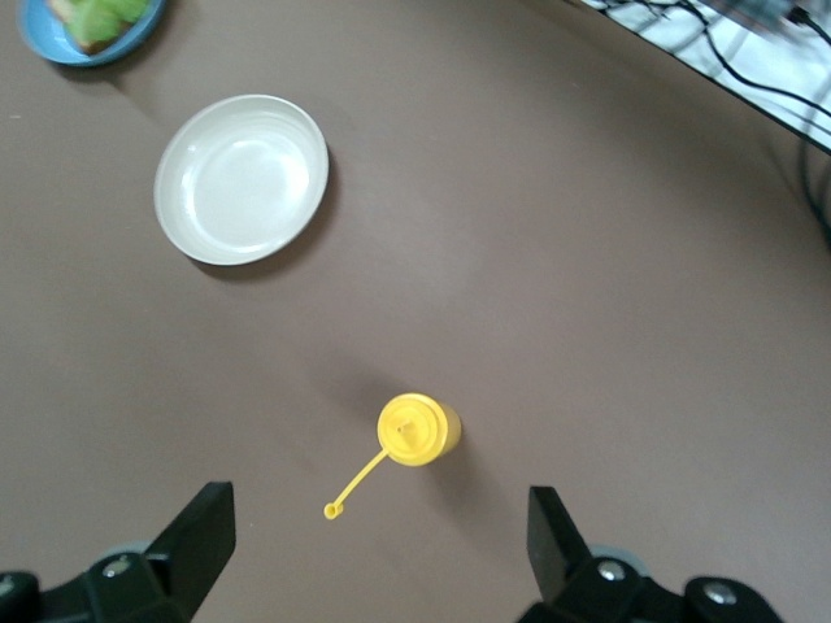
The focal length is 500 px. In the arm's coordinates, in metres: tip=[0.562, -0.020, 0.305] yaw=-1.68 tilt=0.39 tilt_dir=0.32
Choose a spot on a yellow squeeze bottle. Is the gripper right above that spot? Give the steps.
Yellow squeeze bottle: pixel (420, 428)
Spot straight below the gripper: (463, 456)
Offset right in the image ≈ -0.015 m
Offset up in the image ≈ 0.024 m
Image right, in the arm's axes = (cos(yaw), sin(yaw)) = (cos(-1.68), sin(-1.68)) = (-0.109, -0.994)
Image up, in the arm's axes = (-sin(yaw), cos(yaw)) = (0.994, -0.109)
Move = offset right × image right + offset up × image up = -0.015 × (-0.109, -0.994) + 0.024 × (0.994, -0.109) = (0.025, 0.012) m
Goal = tip + move = (0.562, -0.020) + (0.025, 0.012) = (0.587, -0.008) m
Length of the move = √(0.025² + 0.012²) = 0.028 m
Lined up (within 0.02 m)? 0.028 ≥ 0.02, so no
